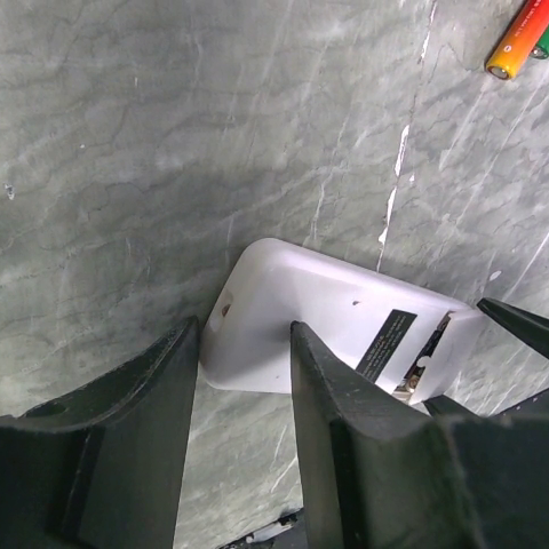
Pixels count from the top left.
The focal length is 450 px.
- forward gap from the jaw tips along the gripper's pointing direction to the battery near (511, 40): 77 millimetres.
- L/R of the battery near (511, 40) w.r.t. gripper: Right.
